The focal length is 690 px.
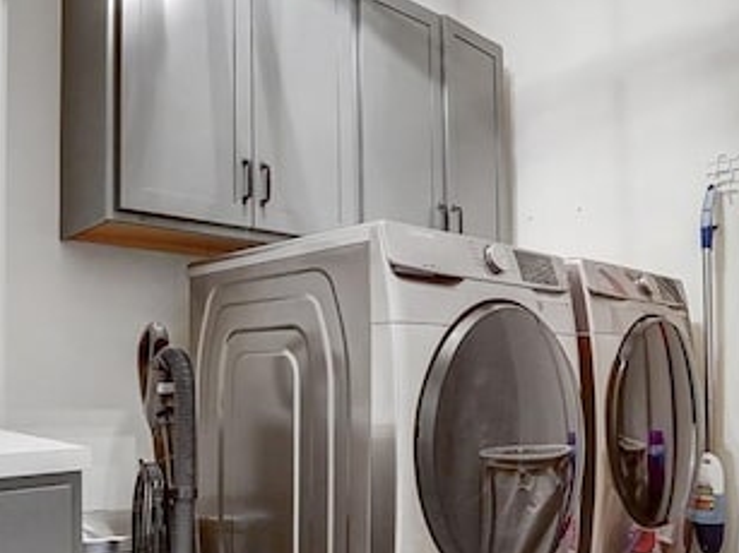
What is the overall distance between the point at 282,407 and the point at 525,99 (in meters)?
2.22

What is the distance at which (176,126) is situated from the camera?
191cm

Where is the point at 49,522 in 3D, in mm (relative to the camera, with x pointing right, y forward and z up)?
(-625, 1213, -480)

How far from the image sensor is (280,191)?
2.16 m

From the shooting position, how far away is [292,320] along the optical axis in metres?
1.69

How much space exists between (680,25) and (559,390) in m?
1.78

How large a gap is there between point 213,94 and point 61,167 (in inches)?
19.7

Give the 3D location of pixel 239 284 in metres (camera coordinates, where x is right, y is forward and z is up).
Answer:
(-0.37, 1.88, -0.03)

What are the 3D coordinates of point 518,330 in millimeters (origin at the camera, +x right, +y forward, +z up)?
(360, 1817, -145)

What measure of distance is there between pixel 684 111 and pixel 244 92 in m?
1.76

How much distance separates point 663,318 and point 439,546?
134cm

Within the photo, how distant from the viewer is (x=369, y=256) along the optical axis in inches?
60.2

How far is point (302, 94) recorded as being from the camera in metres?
2.27

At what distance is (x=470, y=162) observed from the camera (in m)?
2.97

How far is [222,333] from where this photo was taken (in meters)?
1.92

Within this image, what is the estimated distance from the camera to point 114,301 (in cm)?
208

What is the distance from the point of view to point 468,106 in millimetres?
2991

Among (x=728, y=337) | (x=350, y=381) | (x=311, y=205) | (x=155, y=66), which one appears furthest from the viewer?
(x=728, y=337)

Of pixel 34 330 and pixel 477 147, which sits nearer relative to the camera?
pixel 34 330

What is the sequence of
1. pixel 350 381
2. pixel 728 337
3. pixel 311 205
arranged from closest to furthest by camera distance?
pixel 350 381 → pixel 311 205 → pixel 728 337

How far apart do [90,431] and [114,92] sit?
0.99 metres

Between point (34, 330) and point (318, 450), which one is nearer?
point (318, 450)
